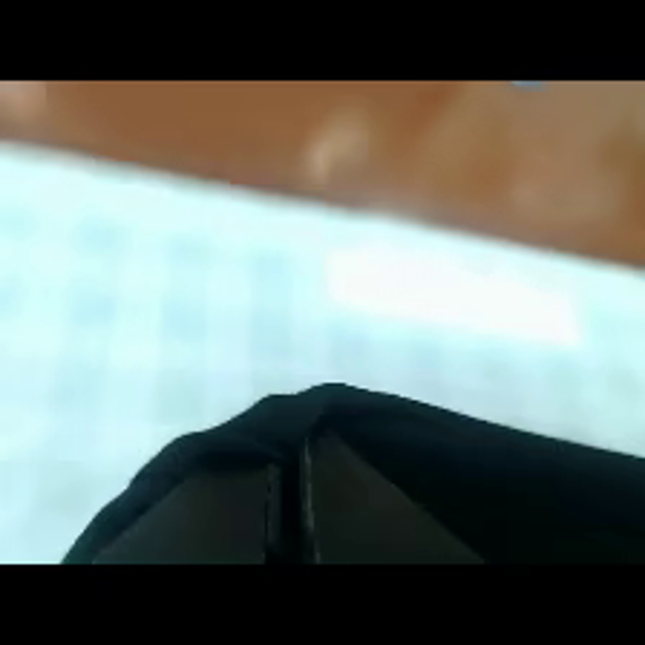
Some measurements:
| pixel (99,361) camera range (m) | 0.540 |
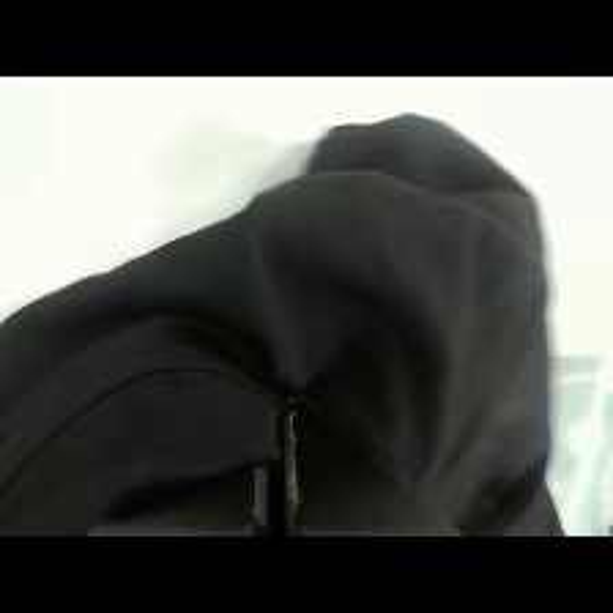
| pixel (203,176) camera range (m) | 0.210 |
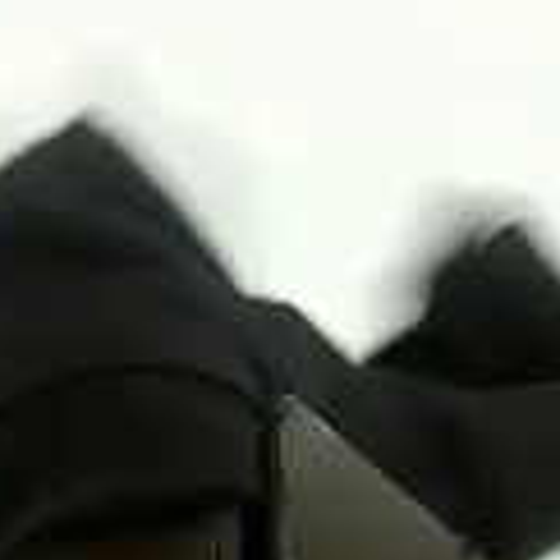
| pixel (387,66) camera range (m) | 0.619 |
